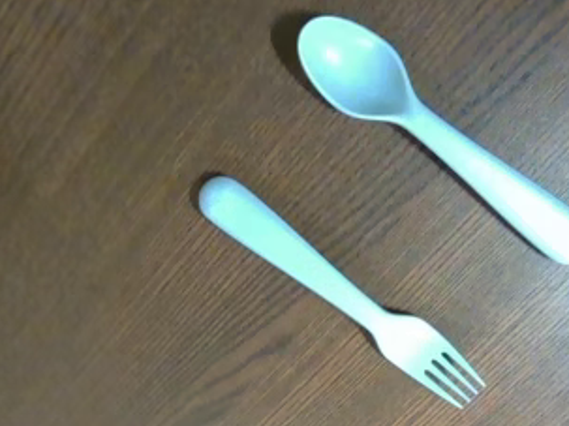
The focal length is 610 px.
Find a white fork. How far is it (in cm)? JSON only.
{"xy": [410, 340], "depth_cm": 29.2}
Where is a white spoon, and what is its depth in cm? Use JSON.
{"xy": [352, 62], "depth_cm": 25.7}
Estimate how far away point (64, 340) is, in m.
0.316
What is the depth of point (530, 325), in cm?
28.9
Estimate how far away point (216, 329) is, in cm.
30.5
